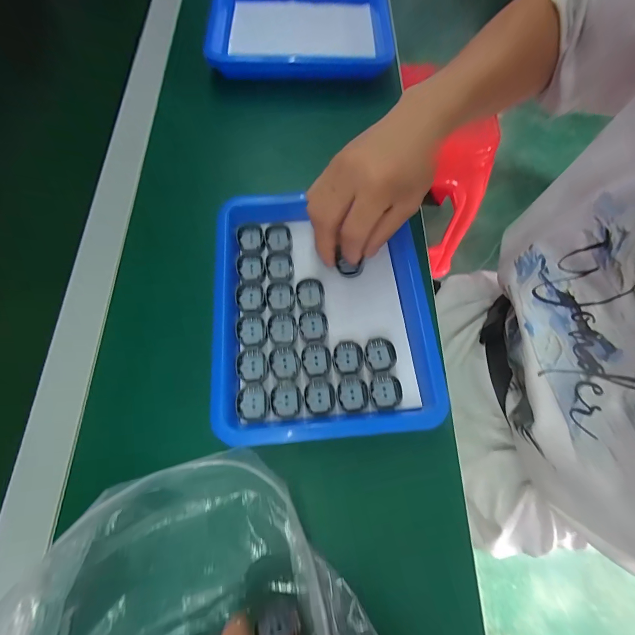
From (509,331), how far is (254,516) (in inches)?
10.92

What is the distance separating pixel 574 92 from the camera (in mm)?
296

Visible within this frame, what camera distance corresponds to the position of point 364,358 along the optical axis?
0.27 m

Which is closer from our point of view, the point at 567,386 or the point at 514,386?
the point at 567,386

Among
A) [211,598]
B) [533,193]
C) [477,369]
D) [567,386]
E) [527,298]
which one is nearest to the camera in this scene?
[211,598]

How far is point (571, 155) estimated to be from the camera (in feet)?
4.17

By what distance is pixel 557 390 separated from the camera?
0.24 metres

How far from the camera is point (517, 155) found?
123.6cm

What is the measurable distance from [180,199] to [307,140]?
199mm

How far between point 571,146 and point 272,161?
54.47 inches

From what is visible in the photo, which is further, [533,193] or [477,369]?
[533,193]

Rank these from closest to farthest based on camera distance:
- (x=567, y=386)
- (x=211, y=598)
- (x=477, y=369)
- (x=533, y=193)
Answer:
(x=211, y=598) < (x=567, y=386) < (x=477, y=369) < (x=533, y=193)

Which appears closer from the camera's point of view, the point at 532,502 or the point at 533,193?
the point at 532,502

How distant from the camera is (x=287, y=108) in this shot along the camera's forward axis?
39.1 centimetres

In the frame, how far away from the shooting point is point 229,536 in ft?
0.74

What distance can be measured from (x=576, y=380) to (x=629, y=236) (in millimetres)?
104

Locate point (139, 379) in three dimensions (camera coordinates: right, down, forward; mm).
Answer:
(-284, 98, 517)

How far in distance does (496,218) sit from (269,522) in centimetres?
149.0

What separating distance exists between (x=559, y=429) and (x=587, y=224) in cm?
15.8

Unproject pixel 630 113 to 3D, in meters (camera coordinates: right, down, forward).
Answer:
(0.234, -0.152, 0.242)

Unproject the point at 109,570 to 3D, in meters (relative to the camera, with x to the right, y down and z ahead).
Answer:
(-0.138, 0.168, 0.214)

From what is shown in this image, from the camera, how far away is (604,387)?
0.22 meters

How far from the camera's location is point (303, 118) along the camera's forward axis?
409 mm
